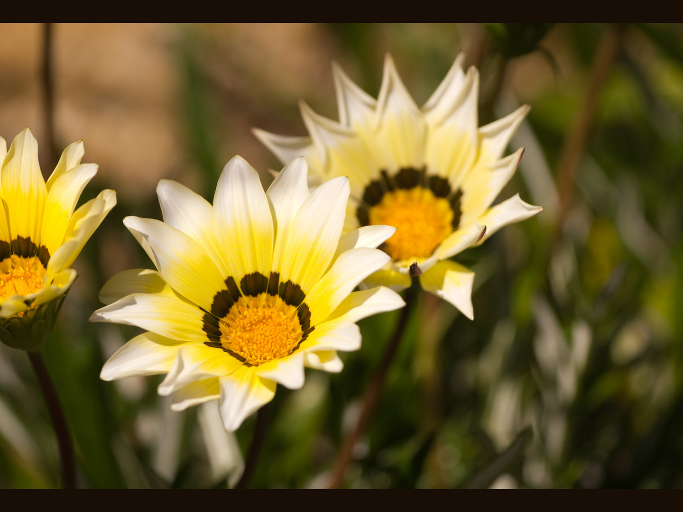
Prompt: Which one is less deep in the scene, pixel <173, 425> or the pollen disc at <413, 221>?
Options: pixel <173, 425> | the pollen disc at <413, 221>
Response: the pollen disc at <413, 221>

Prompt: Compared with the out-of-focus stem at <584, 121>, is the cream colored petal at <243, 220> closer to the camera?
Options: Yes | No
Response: Yes

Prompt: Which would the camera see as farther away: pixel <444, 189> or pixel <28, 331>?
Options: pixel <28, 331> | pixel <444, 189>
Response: pixel <444, 189>

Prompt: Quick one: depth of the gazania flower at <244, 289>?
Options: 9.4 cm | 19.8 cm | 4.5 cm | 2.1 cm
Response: 19.8 cm

